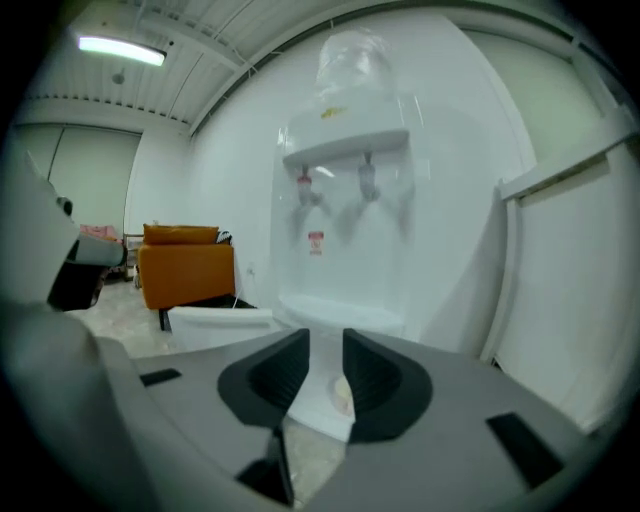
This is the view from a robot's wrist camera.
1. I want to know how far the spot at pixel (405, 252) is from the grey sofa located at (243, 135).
I don't see the grey sofa anywhere in the frame.
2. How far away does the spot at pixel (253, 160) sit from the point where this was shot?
977 millimetres
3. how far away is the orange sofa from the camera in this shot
811 millimetres
